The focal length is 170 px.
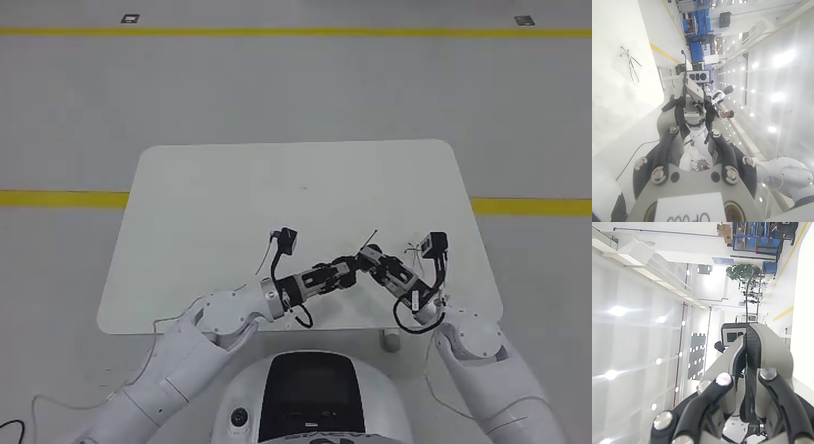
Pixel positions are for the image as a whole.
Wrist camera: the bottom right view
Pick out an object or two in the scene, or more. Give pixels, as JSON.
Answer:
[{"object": "thin black zip tie", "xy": [747, 312]}]

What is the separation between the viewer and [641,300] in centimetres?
647.6

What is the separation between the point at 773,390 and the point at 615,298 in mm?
6187

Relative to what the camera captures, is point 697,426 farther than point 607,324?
No

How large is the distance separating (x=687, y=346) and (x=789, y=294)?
5.912 m

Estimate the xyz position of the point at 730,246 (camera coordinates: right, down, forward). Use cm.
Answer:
(80.9, -240.6, 450.2)

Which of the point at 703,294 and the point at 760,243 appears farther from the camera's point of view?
the point at 703,294

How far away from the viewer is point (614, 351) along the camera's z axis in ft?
18.143

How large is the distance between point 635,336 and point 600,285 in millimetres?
1731

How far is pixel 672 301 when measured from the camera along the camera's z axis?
7.894 m

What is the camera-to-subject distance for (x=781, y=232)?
3.310 metres

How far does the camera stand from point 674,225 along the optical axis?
15.944 ft

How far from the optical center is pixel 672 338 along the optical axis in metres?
8.036

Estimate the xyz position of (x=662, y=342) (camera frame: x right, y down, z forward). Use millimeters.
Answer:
(-1515, 386, 7356)

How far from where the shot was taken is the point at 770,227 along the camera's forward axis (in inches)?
139.36

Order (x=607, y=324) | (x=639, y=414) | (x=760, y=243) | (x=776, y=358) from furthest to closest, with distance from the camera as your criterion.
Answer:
(x=639, y=414) > (x=607, y=324) > (x=760, y=243) > (x=776, y=358)

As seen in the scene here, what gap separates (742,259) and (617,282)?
12.536 ft

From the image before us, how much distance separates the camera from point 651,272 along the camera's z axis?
18.906 ft
